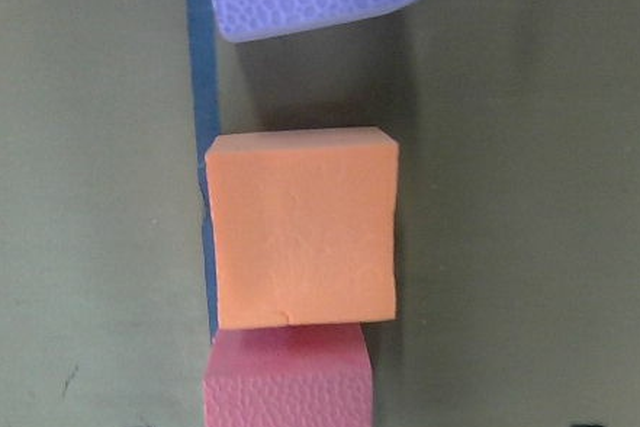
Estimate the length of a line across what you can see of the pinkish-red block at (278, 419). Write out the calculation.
Real size ≈ 5.9 cm
Opposite edges: (206, 422), (370, 416)
Size in pixels = √((370 - 206)² + (422 - 416)²) = 164 px
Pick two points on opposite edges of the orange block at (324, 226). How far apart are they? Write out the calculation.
Real size ≈ 5.9 cm
Opposite edges: (213, 233), (393, 222)
Size in pixels = √((393 - 213)² + (233 - 222)²) = 180 px
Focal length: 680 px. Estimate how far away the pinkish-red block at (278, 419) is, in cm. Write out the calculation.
Distance from the camera = focal length · real size / size in pixels = 680 · 5.9 / 164 = 24.5 cm
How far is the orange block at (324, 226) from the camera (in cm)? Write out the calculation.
Distance from the camera = focal length · real size / size in pixels = 680 · 5.9 / 180 = 22.3 cm
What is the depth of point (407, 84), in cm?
26.4
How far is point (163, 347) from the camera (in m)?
0.297
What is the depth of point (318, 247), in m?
0.225
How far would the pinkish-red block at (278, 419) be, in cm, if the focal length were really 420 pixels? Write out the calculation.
Distance from the camera = focal length · real size / size in pixels = 420 · 5.9 / 164 = 15.1 cm
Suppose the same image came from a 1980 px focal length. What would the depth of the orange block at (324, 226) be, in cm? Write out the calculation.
Distance from the camera = focal length · real size / size in pixels = 1980 · 5.9 / 180 = 64.9 cm
